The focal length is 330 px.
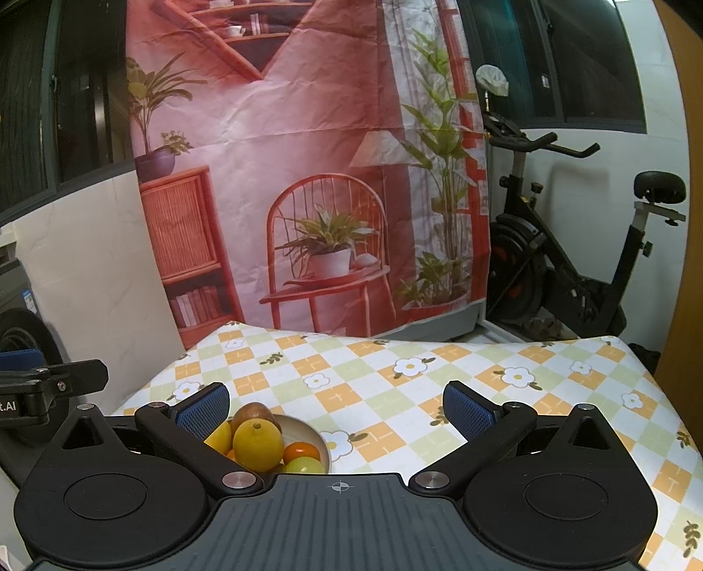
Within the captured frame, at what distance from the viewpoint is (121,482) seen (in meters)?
0.047

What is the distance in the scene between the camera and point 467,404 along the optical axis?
0.106 m

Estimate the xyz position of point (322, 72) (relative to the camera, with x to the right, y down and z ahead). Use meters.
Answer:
(-0.045, -0.723, 0.822)

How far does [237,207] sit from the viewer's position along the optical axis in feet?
2.885

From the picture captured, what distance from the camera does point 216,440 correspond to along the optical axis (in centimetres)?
35.3

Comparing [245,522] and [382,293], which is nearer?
[245,522]

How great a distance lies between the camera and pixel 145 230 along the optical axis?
1.057m

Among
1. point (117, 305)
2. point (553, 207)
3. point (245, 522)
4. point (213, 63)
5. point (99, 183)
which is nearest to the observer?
point (245, 522)

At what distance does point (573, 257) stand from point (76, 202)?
6.893 feet

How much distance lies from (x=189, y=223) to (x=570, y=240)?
153.3 cm

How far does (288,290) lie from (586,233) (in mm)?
1280

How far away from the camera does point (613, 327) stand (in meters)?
0.882

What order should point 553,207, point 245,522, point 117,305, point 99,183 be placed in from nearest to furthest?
point 245,522 → point 99,183 → point 117,305 → point 553,207

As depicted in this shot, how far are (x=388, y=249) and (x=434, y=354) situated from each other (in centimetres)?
63.2

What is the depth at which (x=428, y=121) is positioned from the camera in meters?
1.006

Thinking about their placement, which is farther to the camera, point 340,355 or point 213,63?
point 213,63

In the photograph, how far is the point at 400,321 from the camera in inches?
48.50

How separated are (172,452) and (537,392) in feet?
1.588

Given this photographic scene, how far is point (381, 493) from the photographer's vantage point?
0.180 feet

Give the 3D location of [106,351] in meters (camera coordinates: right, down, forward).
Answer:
(-0.963, 0.186, 1.120)

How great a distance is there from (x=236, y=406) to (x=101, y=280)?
0.978 metres

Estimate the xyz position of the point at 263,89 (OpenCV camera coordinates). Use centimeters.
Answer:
(-21.2, -63.3, 78.5)
